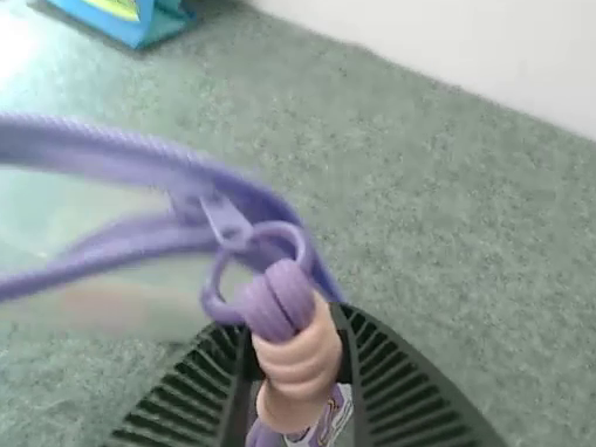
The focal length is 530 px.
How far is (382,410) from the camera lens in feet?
0.31

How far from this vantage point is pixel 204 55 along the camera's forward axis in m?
0.52

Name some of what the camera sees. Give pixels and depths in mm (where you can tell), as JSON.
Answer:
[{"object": "pouch", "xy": [59, 232]}, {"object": "white wall", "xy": [480, 21], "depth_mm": 440}, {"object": "slider", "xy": [225, 227]}, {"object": "purple ring", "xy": [247, 267]}]

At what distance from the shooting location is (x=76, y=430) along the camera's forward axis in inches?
11.69

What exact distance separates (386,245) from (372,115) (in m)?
0.14

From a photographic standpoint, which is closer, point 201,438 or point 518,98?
point 201,438

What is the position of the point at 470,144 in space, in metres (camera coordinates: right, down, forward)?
(0.138, -0.064, 0.420)

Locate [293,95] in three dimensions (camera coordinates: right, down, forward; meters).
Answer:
(-0.004, -0.114, 0.470)

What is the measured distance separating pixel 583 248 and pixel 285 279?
12.22 inches

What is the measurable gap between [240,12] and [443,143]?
28.1cm

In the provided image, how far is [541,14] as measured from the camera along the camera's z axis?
16.06 inches

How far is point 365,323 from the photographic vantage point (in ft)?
0.39

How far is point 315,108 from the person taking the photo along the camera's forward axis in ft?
1.50

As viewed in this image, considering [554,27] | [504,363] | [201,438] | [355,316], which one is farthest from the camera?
[554,27]

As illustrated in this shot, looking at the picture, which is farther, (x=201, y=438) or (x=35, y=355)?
(x=35, y=355)

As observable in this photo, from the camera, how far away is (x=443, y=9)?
452mm

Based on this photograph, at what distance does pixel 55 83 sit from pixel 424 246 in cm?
36.2

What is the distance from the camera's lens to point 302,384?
0.11 m
